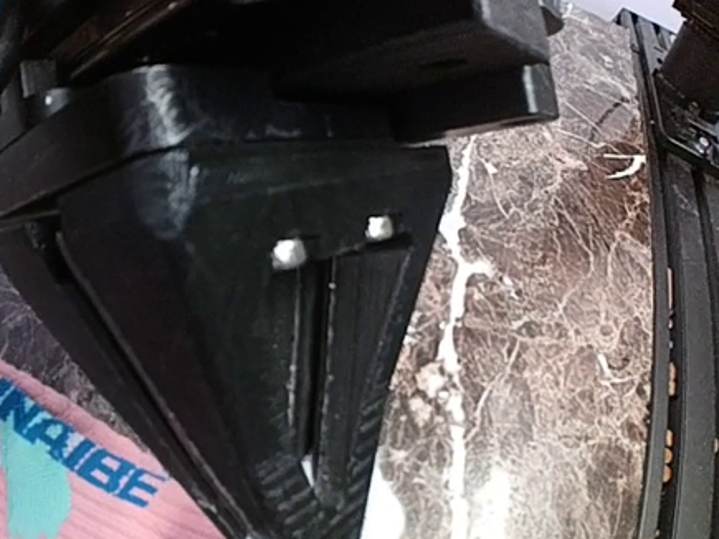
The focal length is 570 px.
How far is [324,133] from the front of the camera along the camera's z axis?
0.070 metres

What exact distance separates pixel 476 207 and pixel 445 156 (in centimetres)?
18.3

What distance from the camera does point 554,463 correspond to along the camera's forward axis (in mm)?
195

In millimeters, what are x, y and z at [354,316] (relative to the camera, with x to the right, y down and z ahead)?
(-1, 7, 84)

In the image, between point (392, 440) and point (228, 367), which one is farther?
point (392, 440)

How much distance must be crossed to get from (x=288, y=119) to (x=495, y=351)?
0.582 ft

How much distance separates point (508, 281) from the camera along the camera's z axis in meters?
0.249

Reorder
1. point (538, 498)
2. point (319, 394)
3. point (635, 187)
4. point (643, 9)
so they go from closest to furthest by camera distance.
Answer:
point (319, 394)
point (538, 498)
point (635, 187)
point (643, 9)

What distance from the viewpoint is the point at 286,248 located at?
6.7 centimetres

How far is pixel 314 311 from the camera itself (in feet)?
0.257

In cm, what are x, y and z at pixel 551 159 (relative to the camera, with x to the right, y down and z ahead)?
(11.4, -6.5, 32.0)

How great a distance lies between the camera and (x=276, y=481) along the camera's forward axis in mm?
77

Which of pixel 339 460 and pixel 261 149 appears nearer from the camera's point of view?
pixel 261 149

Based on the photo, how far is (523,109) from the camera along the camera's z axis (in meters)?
0.073

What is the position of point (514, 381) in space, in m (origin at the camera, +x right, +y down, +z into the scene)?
(0.062, 0.043, 0.215)

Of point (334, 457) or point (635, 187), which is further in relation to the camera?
point (635, 187)

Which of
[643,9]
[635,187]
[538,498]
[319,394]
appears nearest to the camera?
[319,394]

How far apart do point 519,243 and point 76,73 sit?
0.770 ft

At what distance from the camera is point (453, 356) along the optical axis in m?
0.217

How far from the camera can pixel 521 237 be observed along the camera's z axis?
0.270m

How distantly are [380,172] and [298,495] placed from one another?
50 mm

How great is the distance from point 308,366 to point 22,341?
153 millimetres

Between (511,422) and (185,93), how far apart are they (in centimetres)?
18.4
